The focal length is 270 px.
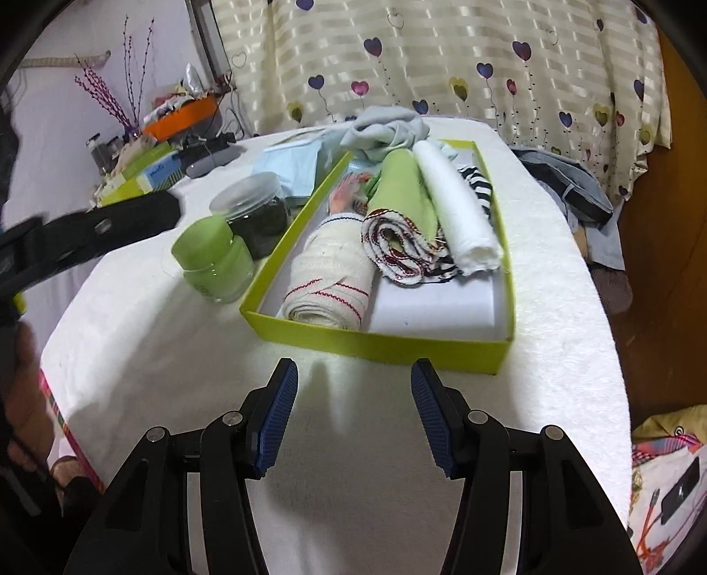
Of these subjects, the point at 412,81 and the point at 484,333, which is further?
the point at 412,81

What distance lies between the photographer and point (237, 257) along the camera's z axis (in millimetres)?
200

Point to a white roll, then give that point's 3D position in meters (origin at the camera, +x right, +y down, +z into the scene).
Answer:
[455, 212], at (0.057, -0.046, 0.137)

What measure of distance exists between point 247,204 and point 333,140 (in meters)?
0.145

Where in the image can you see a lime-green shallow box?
[376, 341]

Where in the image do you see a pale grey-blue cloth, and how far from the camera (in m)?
(385, 128), 0.183 m

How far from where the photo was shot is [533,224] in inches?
7.90

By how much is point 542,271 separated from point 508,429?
147mm

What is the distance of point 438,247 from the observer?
14.5 centimetres

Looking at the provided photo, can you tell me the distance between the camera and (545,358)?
125mm

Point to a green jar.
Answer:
[214,261]

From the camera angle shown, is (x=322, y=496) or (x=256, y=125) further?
(x=256, y=125)

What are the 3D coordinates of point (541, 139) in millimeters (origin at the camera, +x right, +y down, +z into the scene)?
(591, -489, 583)

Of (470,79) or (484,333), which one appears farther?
(470,79)

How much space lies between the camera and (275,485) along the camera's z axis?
111 mm

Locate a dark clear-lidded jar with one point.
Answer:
(254, 210)

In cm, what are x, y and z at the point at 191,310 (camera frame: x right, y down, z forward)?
(-14.4, 1.2, 21.5)

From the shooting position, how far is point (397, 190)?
0.148 metres

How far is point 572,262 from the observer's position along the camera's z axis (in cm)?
16.6

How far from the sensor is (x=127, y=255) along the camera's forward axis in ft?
1.146

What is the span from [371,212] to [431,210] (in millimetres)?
40

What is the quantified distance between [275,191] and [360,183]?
7.4 centimetres

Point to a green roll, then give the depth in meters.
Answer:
(400, 195), 0.145 meters
